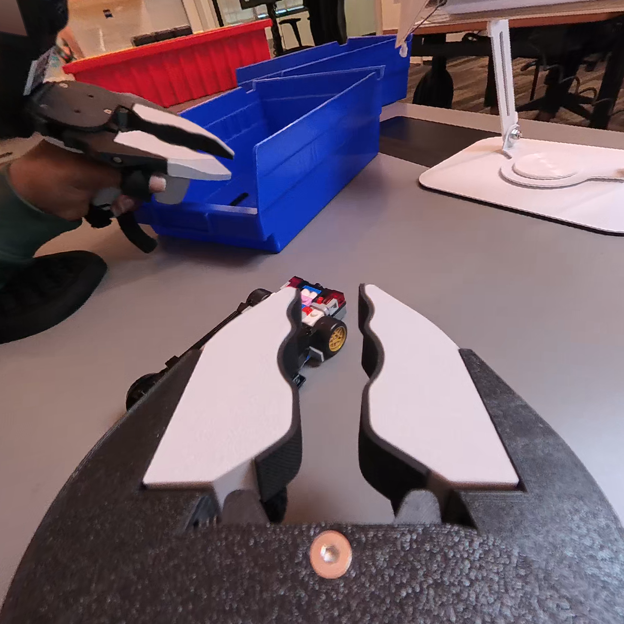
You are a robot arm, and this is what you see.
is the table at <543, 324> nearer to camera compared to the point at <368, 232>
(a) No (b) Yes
b
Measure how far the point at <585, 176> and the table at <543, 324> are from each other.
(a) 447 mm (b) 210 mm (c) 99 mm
b
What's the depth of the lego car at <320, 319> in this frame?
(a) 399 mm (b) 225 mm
b
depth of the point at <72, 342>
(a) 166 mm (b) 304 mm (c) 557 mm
b
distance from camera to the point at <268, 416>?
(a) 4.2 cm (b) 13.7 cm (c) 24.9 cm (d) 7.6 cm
d
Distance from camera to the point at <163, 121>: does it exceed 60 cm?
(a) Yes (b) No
b
